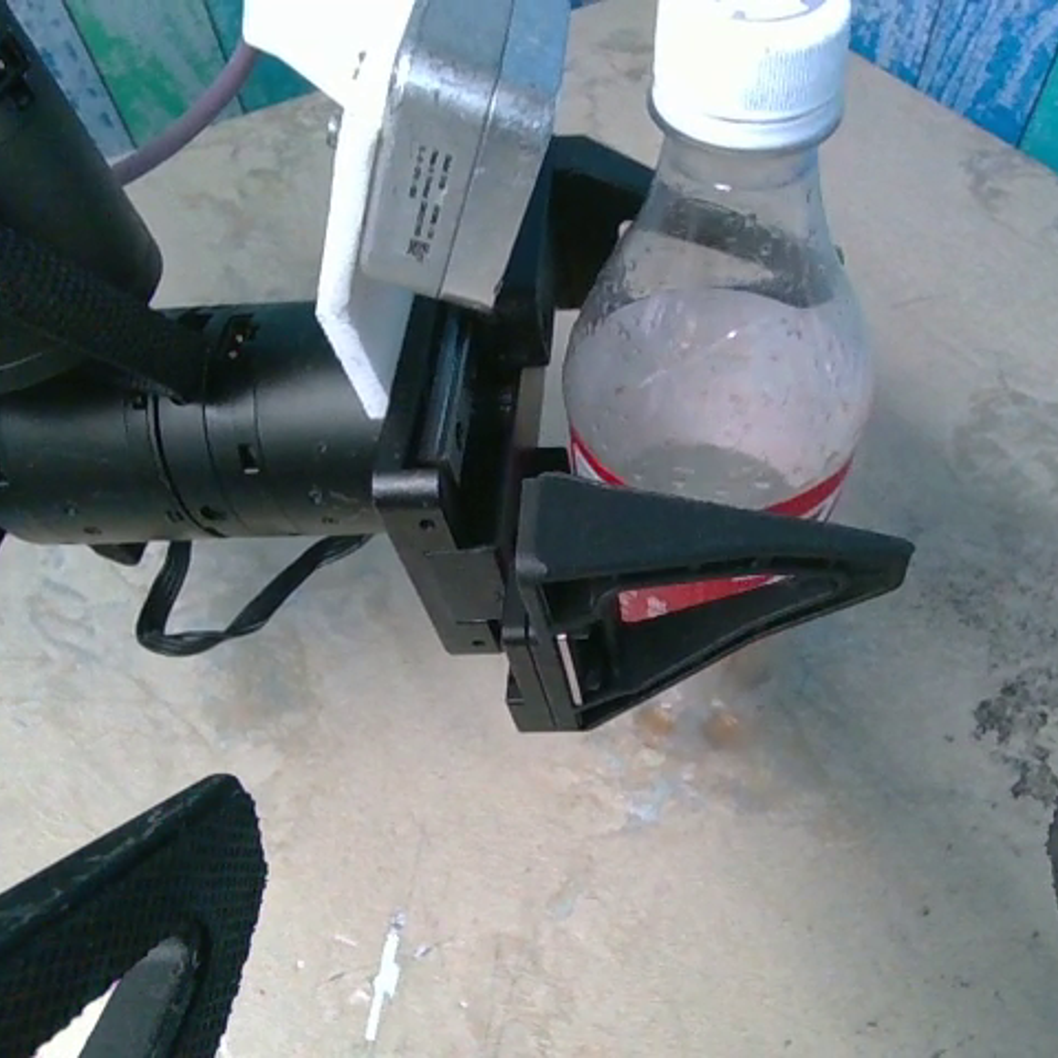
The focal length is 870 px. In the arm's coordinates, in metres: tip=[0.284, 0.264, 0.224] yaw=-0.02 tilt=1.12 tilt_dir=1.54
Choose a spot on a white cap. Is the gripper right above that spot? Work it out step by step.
White cap: at (746, 67)
Going straight down, the gripper lands at: (642, 1038)
Error right in the image ≈ 0.013 m
Error up in the image ≈ 0.105 m
Image right, in the arm's axes = (cos(yaw), sin(yaw)) = (cos(-0.02), sin(-0.02)) = (1.000, -0.020)
Image up, in the arm's axes = (-sin(yaw), cos(yaw)) = (0.020, 1.000)
Move = error right · image right + error up · image up = 0.013 · (1.000, -0.020) + 0.105 · (0.020, 1.000) = (0.015, 0.105) m
New position = tip + move = (0.284, 0.264) + (0.015, 0.105) = (0.299, 0.369) m
Distance to move = √(0.015² + 0.105²) = 0.106 m
Lined up (within 0.02 m)? 0.106 ≥ 0.02, so no
